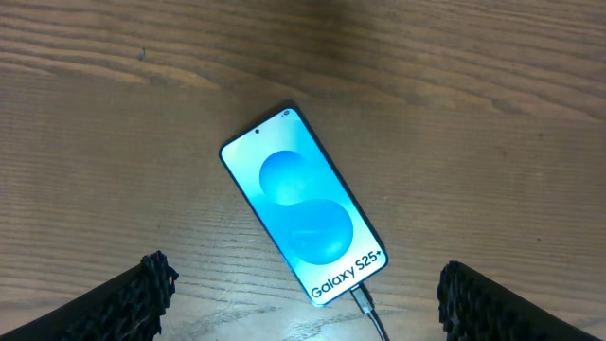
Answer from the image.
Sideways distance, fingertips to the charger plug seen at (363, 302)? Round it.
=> right 5 centimetres
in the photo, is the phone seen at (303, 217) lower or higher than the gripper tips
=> higher
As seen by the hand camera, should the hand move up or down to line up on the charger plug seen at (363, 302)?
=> down
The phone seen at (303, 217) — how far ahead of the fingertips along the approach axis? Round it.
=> 14 centimetres
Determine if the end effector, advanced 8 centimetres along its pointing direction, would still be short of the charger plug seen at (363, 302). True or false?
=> true
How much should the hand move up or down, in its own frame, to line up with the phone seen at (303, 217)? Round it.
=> down 7 centimetres
